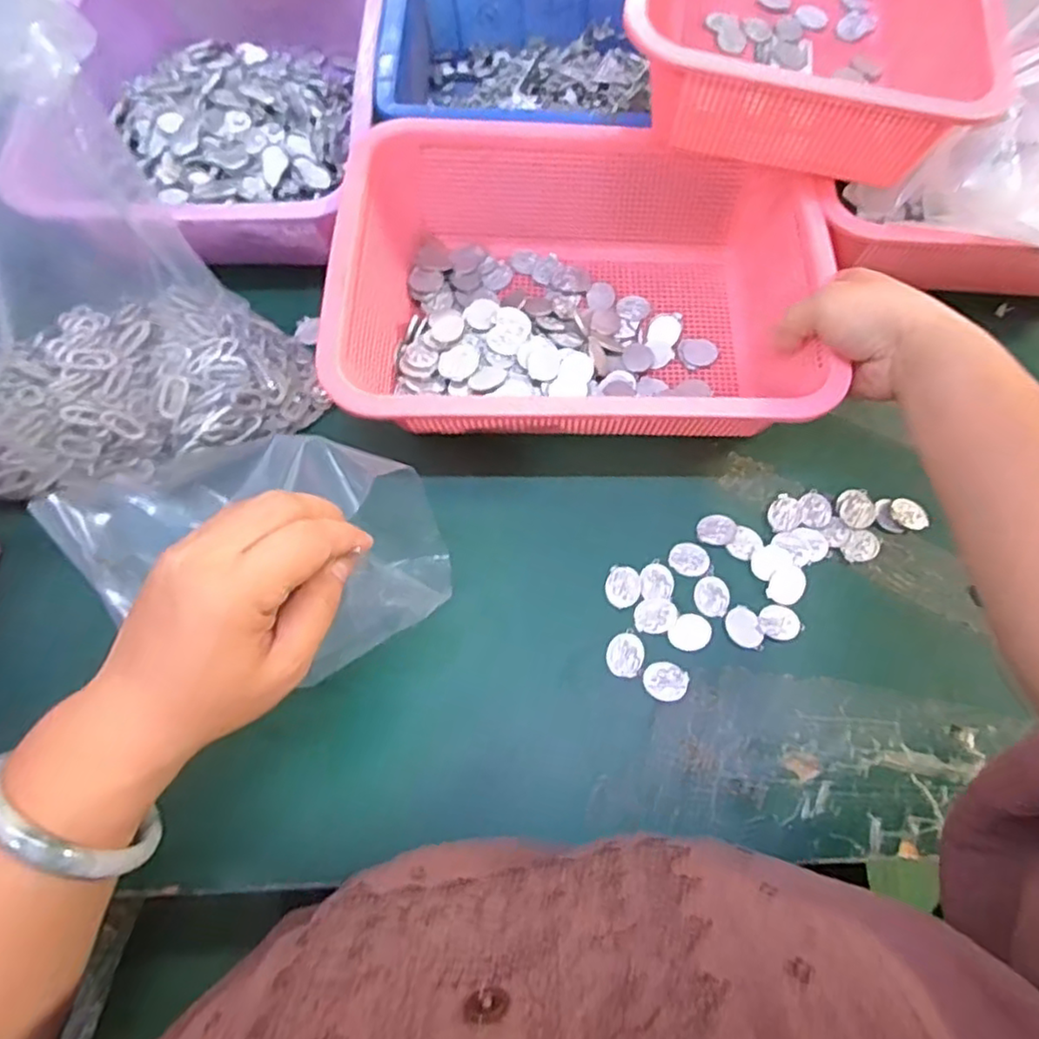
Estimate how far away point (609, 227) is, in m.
0.391
